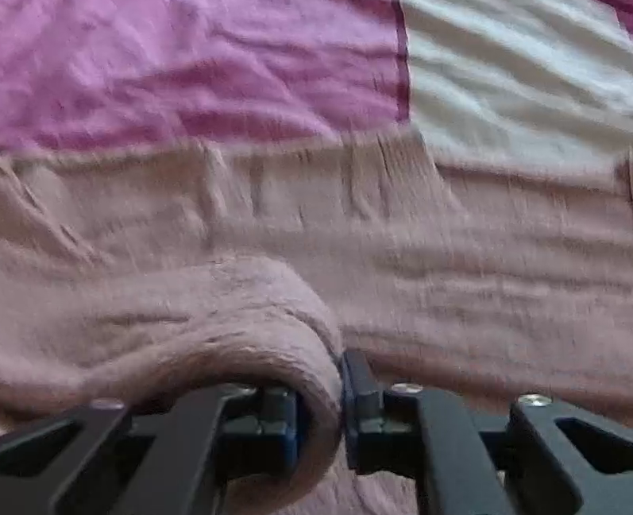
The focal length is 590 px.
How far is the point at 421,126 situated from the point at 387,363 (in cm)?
22.0

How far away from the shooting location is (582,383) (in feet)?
0.72

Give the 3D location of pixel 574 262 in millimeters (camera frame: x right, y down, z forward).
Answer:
(132, 4, 282)

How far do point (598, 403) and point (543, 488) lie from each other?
0.16 meters

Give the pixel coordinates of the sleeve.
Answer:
(177, 334)

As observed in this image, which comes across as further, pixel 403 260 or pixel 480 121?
pixel 480 121

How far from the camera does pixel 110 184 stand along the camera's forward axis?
0.29 m

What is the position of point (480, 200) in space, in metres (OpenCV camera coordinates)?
(0.093, -0.031, 0.323)

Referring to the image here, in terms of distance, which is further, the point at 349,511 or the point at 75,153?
the point at 75,153

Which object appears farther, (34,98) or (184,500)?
(34,98)

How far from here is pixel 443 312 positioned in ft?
0.82

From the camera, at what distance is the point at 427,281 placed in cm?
26.3

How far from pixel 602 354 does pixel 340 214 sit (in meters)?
0.15

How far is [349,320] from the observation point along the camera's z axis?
23.6cm

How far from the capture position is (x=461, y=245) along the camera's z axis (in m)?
0.28

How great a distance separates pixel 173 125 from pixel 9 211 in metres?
0.14

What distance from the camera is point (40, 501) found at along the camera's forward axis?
0.209 feet

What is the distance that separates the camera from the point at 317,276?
260 mm
